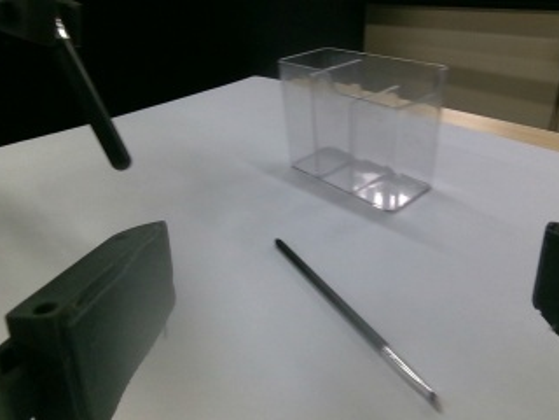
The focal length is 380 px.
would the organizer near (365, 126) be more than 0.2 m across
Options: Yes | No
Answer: No
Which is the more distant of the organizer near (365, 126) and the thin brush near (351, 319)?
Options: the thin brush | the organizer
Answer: the organizer
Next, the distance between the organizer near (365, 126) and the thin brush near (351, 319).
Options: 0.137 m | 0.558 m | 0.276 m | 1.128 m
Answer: 0.137 m
